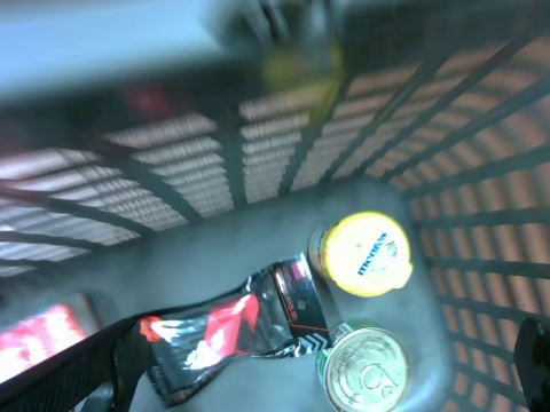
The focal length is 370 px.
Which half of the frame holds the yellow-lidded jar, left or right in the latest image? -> right
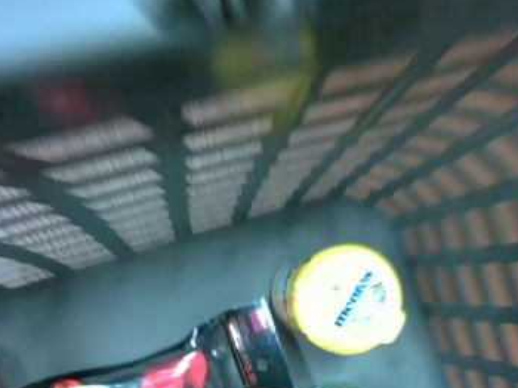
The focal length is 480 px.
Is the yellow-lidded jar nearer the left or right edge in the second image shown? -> right
